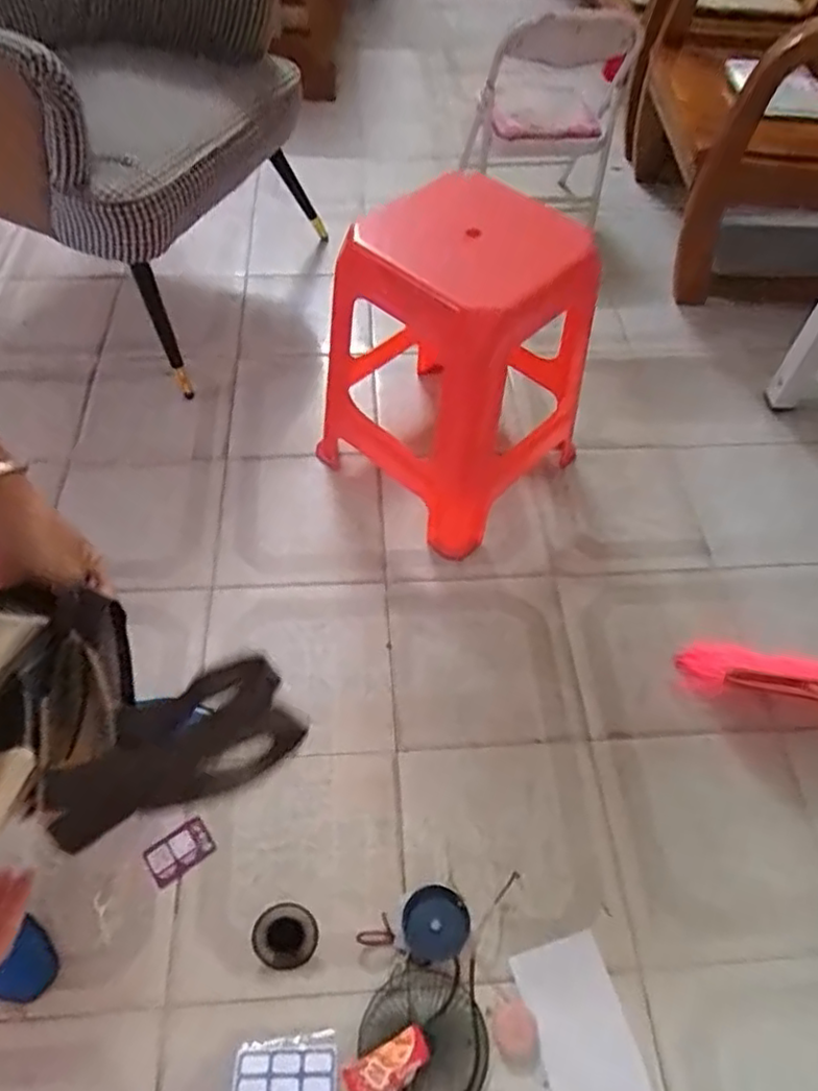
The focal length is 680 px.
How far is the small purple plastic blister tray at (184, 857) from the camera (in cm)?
92.7
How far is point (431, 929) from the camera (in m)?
0.872
